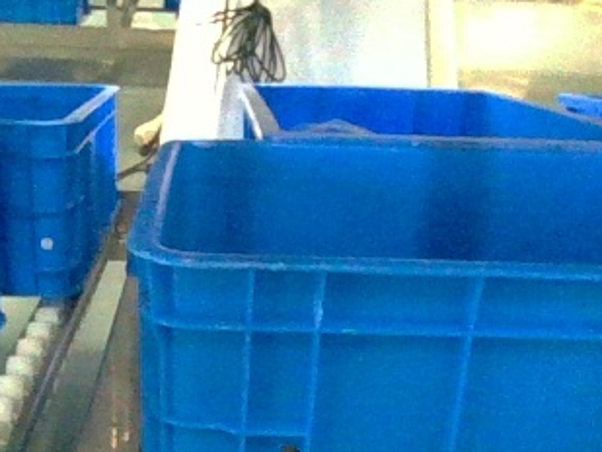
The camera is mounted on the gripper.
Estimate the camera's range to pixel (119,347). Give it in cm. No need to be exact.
59 cm.
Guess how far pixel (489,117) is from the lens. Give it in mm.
1081 mm.
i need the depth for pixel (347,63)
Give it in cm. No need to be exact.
139 cm.
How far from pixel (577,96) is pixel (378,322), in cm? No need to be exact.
90 cm.
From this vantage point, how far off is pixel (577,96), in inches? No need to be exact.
44 in.
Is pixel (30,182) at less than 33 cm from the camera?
No.
